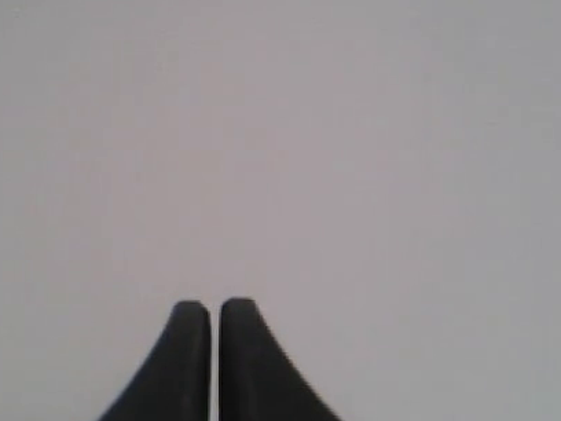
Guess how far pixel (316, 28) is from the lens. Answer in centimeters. 54.0 cm
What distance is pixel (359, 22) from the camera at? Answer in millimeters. 544 mm
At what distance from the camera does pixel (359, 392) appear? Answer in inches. 23.2 in
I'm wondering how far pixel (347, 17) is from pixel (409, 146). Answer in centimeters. 11.6 cm
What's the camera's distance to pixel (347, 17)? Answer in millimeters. 542 mm
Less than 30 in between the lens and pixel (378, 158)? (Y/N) Y
